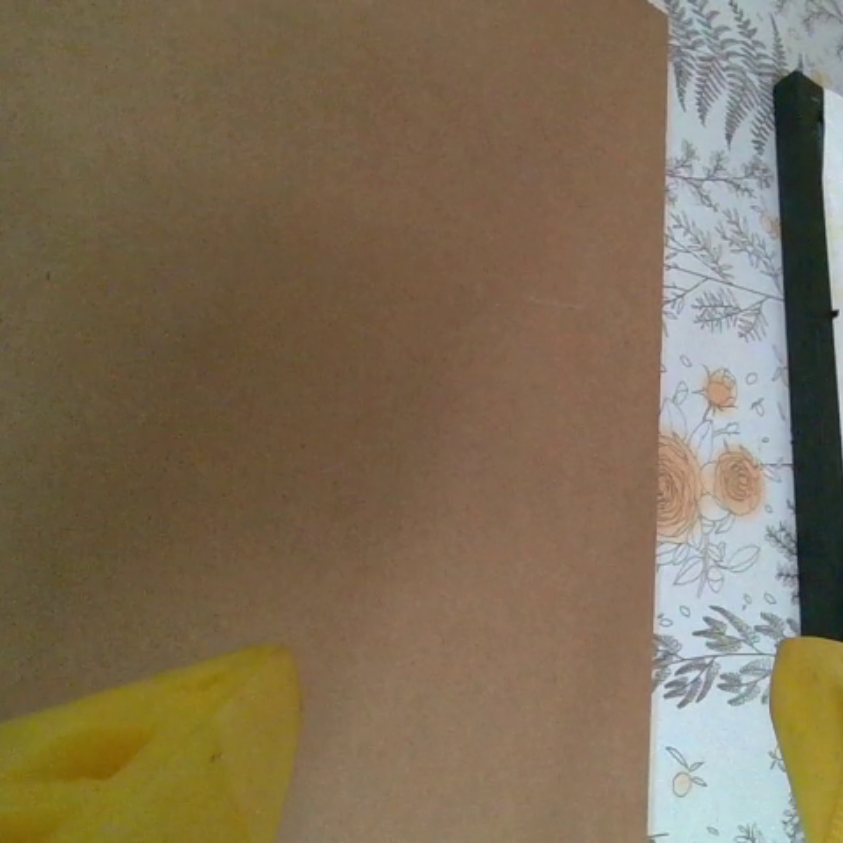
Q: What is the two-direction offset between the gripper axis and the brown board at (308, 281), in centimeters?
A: 6.5 centimetres left; 2.2 centimetres up
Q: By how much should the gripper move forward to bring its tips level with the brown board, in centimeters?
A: 12.7 centimetres
